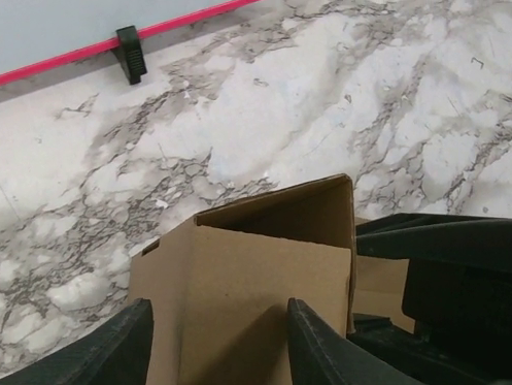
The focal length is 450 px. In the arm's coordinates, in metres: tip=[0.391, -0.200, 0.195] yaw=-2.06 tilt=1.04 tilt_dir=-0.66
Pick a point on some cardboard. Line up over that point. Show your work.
Cardboard: pixel (262, 251)
Where the gripper would land: (218, 308)
Gap right in the image ≈ 0.014 m
Gap up in the image ≈ 0.019 m
Image right, in the arm's axes = (cos(yaw), sin(yaw)) = (cos(-2.06), sin(-2.06)) = (-0.470, -0.883)
Image up, in the arm's axes = (-sin(yaw), cos(yaw)) = (0.883, -0.470)
Move = gap right * image right + gap up * image up = 0.014 * (-0.470, -0.883) + 0.019 * (0.883, -0.470) = (0.010, -0.021) m
Goal = tip + move = (0.391, -0.200) + (0.010, -0.021) = (0.401, -0.221) m
Distance to move = sqrt(0.010^2 + (-0.021)^2) = 0.023 m
Already lined up (within 0.02 m)? 0.023 >= 0.02, so no
